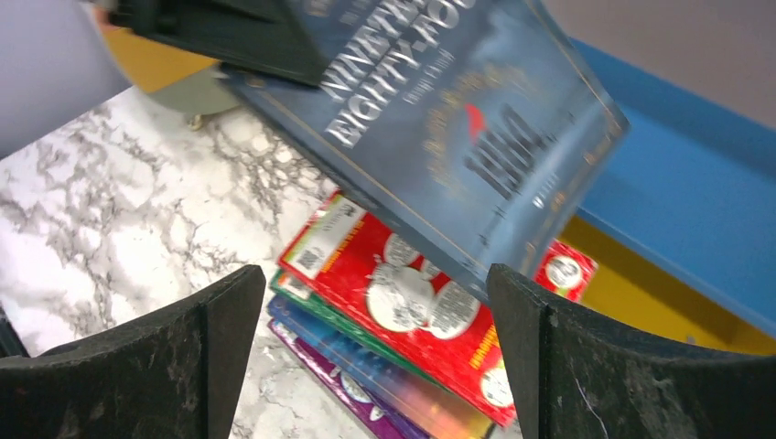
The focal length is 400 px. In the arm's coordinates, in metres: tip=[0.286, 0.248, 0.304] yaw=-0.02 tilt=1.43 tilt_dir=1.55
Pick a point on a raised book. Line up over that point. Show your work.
Raised book: at (458, 119)
Spot straight below the gripper: (382, 374)
Gap right in the image ≈ 0.046 m
Gap up in the image ≈ 0.102 m
Image right, in the arm's axes = (cos(yaw), sin(yaw)) = (cos(-0.02), sin(-0.02)) = (1.000, -0.020)
Image up, in the arm's axes = (-sin(yaw), cos(yaw)) = (0.020, 1.000)
Move = gap right × image right + gap up × image up = 0.046 × (1.000, -0.020) + 0.102 × (0.020, 1.000) = (0.048, 0.101) m
Goal = tip + move = (0.286, 0.248) + (0.048, 0.101) = (0.334, 0.349) m
Length of the move = √(0.048² + 0.101²) = 0.112 m
Lined up already (within 0.02 m)? 0.112 ≥ 0.02, so no
